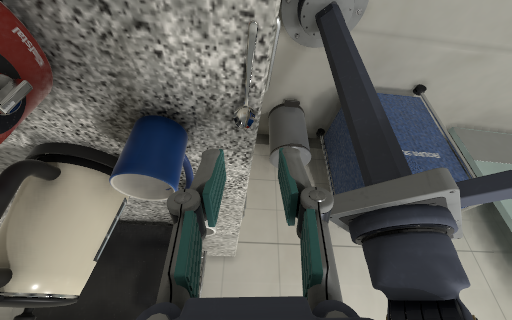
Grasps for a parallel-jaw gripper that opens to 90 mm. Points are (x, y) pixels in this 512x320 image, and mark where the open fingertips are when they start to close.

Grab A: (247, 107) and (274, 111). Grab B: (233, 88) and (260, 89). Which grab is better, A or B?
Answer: B

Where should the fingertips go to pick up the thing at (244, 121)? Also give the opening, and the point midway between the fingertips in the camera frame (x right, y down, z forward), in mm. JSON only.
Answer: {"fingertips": [[235, 92], [258, 93]], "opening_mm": 28, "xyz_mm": [-11, -81, 267]}

